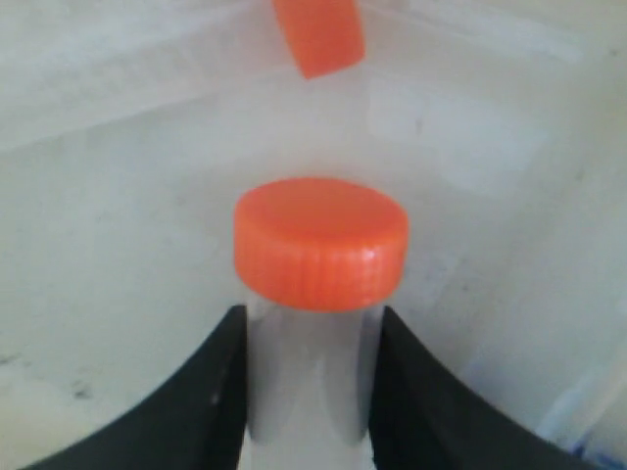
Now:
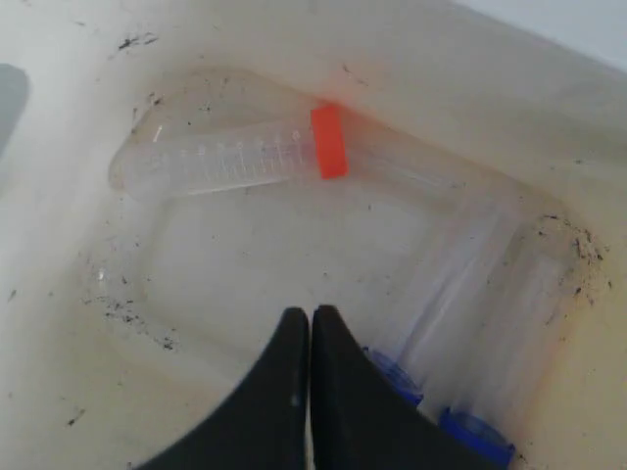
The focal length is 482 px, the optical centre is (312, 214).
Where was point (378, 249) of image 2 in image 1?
[428, 214]
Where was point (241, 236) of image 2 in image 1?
[153, 218]
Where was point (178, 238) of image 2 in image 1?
[34, 234]
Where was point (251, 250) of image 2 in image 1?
[178, 241]
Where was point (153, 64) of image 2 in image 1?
out of view
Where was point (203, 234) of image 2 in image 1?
[78, 222]
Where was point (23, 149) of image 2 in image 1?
out of view
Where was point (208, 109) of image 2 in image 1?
out of view
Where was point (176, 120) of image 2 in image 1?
out of view
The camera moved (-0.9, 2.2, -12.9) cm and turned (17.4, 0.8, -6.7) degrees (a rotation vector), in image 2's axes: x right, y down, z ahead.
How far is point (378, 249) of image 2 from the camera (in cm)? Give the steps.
Same point in image 1: (428, 214)
Lens distortion: small
Corrected for the turn = (428, 214) rotated by (-17.4, -0.8, 6.7) degrees = (417, 379)
Shift in y = 379 - 249 = 130 px
Pixels from centre = 379 - 214 = 165 px
Depth = (focal length * move down - pixels from centre * move ahead) / shift = (482 * 2.2 - 165 * (-12.9)) / 130 = (1060.4 - (-2128.5)) / 130 = 3188.9 / 130 = 24.5 cm
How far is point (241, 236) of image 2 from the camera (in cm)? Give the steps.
Same point in image 1: (153, 218)
Lens distortion: small
Corrected for the turn = (153, 218) rotated by (-17.4, -0.8, 6.7) degrees = (130, 349)
Shift in y = 349 - 236 = 113 px
Pixels from centre = 349 - 214 = 135 px
Depth = (focal length * move down - pixels from centre * move ahead) / shift = (482 * 2.2 - 135 * (-12.9)) / 113 = (1060.4 - (-1741.5)) / 113 = 2801.9 / 113 = 24.8 cm
